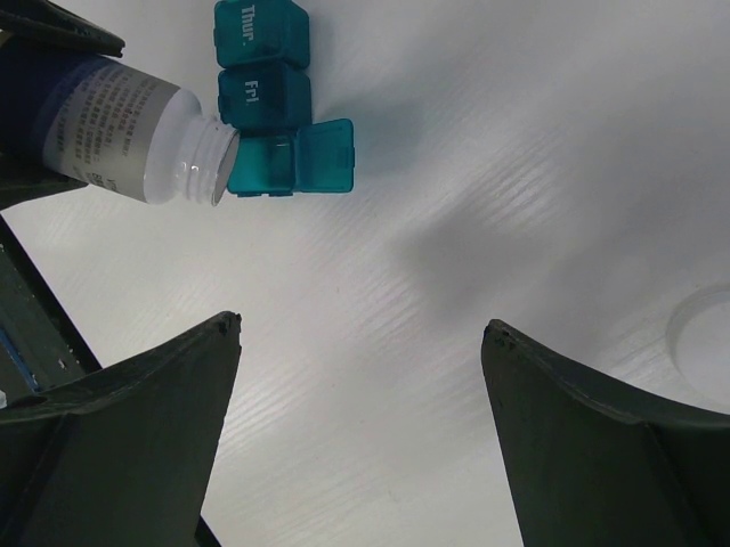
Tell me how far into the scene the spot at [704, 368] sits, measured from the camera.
Close to 167 millimeters.
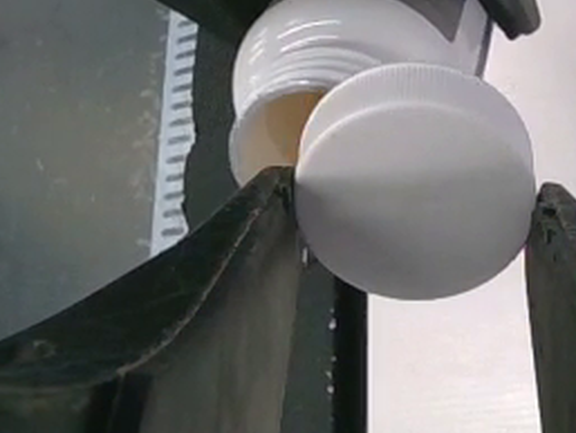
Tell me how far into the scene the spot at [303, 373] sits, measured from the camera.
Close to 458 millimeters.
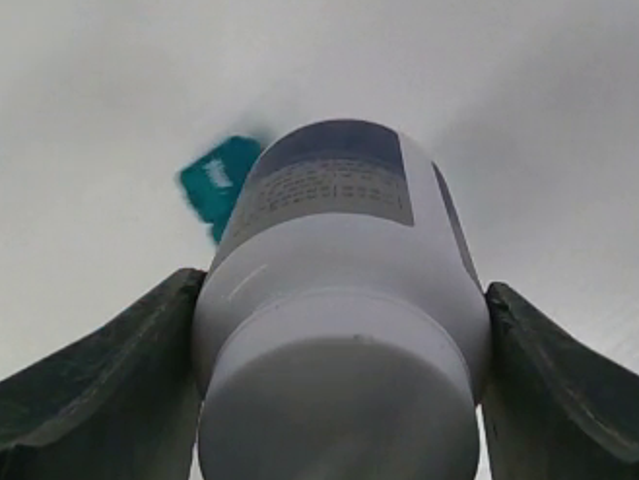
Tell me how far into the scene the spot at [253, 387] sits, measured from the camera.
Close to 101 millimeters.
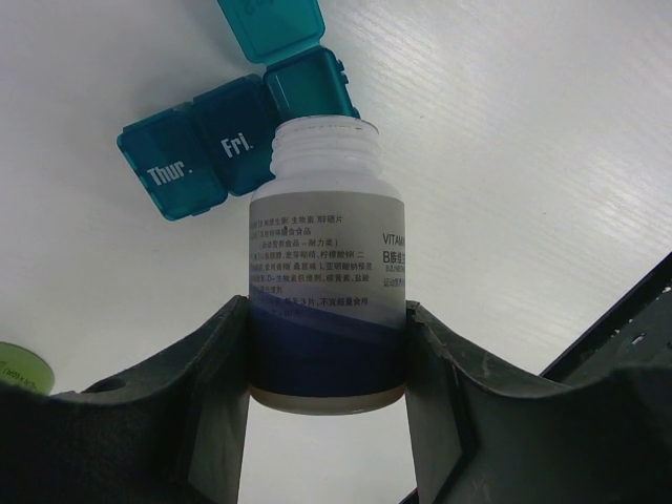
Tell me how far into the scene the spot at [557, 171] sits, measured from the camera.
Close to 195 millimeters.
